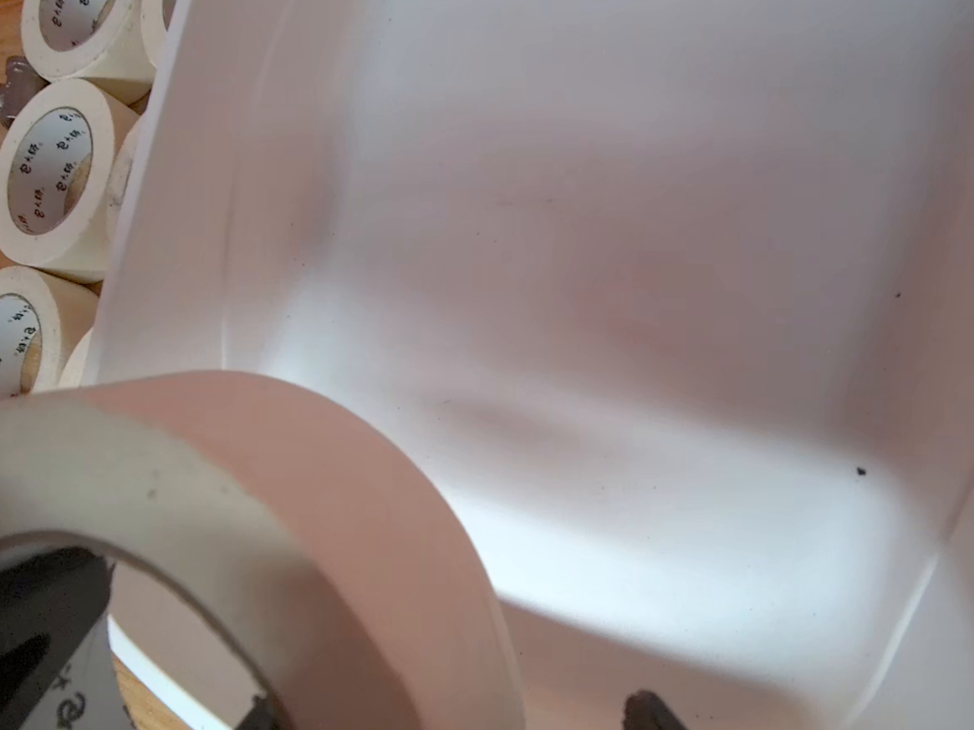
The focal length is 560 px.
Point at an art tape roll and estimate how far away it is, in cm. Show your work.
Pixel: (73, 123)
Endpoints: (39, 268), (78, 80)
Span in the image = sqrt((78 - 39)^2 + (268 - 80)^2) = 192 px
Actual span: about 11.6 cm
Depth = focal length * actual span / span in the image = 560 * 11.6 / 192 = 33.8 cm
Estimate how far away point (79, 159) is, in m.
0.375
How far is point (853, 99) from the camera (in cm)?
22.0
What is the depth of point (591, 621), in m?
0.231
